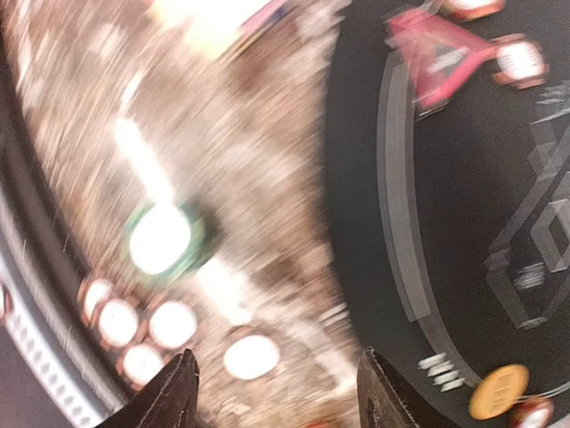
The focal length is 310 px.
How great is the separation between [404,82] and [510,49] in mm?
97

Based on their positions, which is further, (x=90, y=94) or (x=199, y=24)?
(x=90, y=94)

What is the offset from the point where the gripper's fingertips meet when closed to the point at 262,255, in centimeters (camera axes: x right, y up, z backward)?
(-0.8, 2.9, -7.3)

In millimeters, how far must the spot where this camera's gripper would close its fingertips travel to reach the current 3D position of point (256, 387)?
98

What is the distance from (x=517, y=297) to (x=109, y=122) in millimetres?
295

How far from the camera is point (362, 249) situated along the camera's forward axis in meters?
0.163

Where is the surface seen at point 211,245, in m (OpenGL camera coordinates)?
(-0.034, -0.016, -0.157)

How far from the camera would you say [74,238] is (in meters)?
0.170

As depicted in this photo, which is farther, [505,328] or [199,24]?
[505,328]

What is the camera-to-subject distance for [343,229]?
0.535 ft

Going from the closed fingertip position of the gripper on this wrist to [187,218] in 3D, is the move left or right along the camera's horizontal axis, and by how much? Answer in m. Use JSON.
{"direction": "left", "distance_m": 0.042}

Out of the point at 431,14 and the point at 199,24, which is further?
the point at 431,14

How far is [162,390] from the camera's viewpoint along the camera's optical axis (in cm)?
6.7

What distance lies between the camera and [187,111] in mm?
164

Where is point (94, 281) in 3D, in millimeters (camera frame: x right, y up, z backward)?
(-116, -42, -167)

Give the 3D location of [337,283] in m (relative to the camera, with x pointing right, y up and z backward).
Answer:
(0.034, -0.038, -0.166)

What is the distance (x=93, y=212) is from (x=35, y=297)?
89mm

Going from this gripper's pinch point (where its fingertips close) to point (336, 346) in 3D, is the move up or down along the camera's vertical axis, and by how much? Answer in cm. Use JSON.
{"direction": "down", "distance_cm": 2.7}

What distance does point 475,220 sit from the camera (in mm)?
160

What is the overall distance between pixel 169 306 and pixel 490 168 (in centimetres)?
21.4

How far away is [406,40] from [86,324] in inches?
10.92

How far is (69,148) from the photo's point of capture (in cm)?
16.7

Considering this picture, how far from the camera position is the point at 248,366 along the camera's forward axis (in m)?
0.164

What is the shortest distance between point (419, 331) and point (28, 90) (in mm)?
323

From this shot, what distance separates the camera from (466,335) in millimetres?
164
